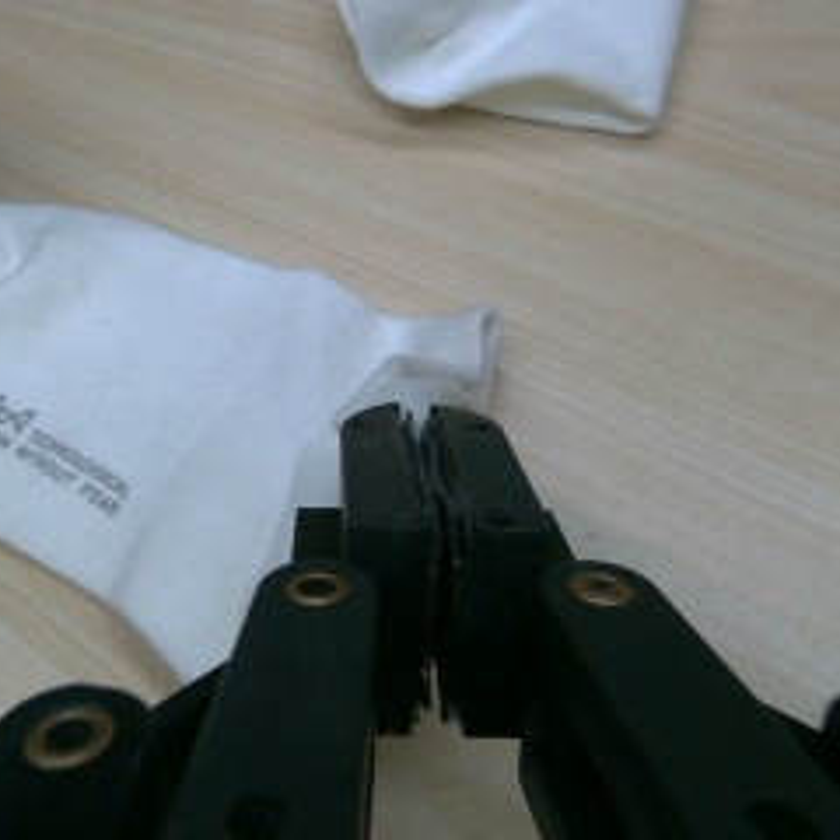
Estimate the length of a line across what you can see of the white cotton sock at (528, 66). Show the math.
True size ~ 7.5 cm
Opposite edges: (362, 66), (673, 66)
Apparent size = 673 - 362 = 311 px
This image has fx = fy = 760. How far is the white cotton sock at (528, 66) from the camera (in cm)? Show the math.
Depth = focal length * true size / apparent size = 760 * 7.5 / 311 = 18.3 cm
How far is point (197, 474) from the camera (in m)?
0.150
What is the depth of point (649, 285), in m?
0.163
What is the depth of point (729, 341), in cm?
15.3
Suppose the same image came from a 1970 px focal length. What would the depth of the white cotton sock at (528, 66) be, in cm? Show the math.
Depth = focal length * true size / apparent size = 1970 * 7.5 / 311 = 47.5 cm
